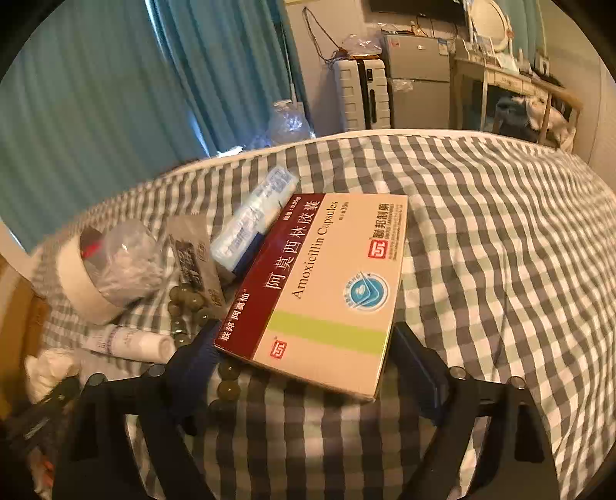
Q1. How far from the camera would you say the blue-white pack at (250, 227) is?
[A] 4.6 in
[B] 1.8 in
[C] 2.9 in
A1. A

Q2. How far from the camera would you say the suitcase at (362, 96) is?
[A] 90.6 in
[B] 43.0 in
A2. B

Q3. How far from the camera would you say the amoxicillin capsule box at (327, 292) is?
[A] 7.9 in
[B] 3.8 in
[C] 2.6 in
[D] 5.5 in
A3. B

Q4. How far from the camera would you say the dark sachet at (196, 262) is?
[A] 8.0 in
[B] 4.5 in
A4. B

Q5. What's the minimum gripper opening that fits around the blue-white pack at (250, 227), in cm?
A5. 1.9 cm

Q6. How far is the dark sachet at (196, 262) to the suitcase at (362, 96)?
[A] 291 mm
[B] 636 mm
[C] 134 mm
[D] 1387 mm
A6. D

